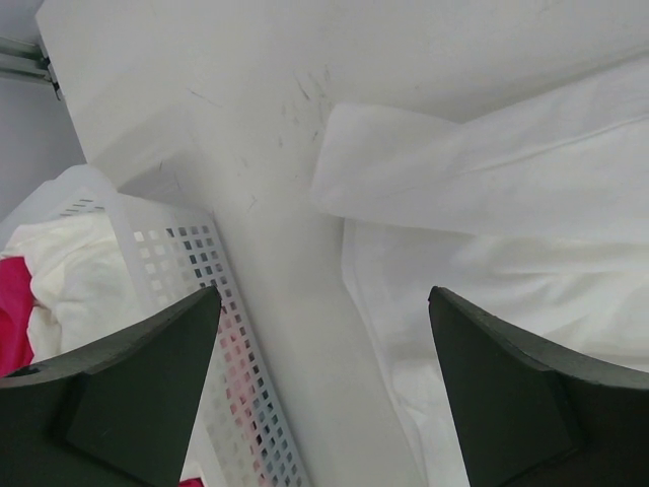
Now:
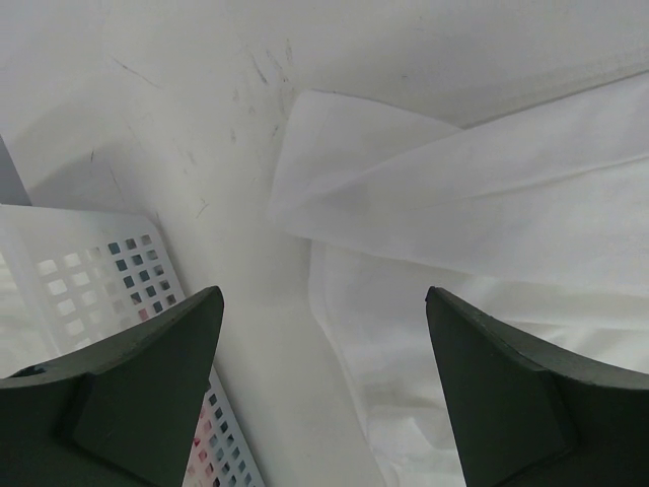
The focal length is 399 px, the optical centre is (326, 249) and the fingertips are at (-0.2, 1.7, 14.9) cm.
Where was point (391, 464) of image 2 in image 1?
[411, 411]
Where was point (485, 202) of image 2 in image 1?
[480, 175]
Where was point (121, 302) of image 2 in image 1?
[187, 273]
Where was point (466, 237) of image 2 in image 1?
[468, 202]
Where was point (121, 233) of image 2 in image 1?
[187, 221]
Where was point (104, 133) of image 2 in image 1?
[173, 146]
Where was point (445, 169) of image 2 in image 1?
[448, 153]
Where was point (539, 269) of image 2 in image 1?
[530, 226]
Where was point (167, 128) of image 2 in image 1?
[226, 139]
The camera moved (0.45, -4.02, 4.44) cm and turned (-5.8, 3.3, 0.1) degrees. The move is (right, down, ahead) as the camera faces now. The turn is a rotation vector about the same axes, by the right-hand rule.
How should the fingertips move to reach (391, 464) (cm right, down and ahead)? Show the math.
Match in image 1: (411, 411)
Lens distortion: small
With the camera's turn undone = (411, 411) rotated by (5.8, -3.3, -0.1) degrees = (385, 364)
Disparity in y = 364 - 464 = -100 px
Pixels from centre = 364 - 249 = 115 px
Depth = (focal length * move down - pixels from centre * move ahead) / disparity = (399 * (-4.02) - 115 * 4.44) / (-100) = (-1603.98 - 510.6) / (-100) = -2114.58 / (-100) = 21.1 cm
Right of the camera = (x - centre x) * depth / focal length = (391 - 326) * 21.1 / 399 = 3.4 cm
Down from the camera = (y - centre y) * depth / focal length = (464 - 249) * 21.1 / 399 = 11.4 cm
Offset = (right, down, depth) - fingertips = (3.4, 11.4, 21.1) - (-0.2, 1.7, 14.9) = (3.6, 9.7, 6.2) cm
Between the fingers? no
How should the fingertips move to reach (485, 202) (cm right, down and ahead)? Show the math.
Match in image 1: (480, 175)
Lens distortion: small
With the camera's turn undone = (480, 175) rotated by (5.8, -3.3, -0.1) degrees = (457, 134)
Disparity in y = 134 - 202 = -68 px
Pixels from centre = 134 - 249 = -115 px
Depth = (focal length * move down - pixels from centre * move ahead) / disparity = (399 * (-4.02) - (-115) * 4.44) / (-68) = (-1603.98 - (-510.6)) / (-68) = -1093.38 / (-68) = 16.1 cm
Right of the camera = (x - centre x) * depth / focal length = (485 - 326) * 16.1 / 399 = 6.4 cm
Down from the camera = (y - centre y) * depth / focal length = (202 - 249) * 16.1 / 399 = -1.9 cm
Offset = (right, down, depth) - fingertips = (6.4, -1.9, 16.1) - (-0.2, 1.7, 14.9) = (6.6, -3.6, 1.2) cm
Between the fingers? no
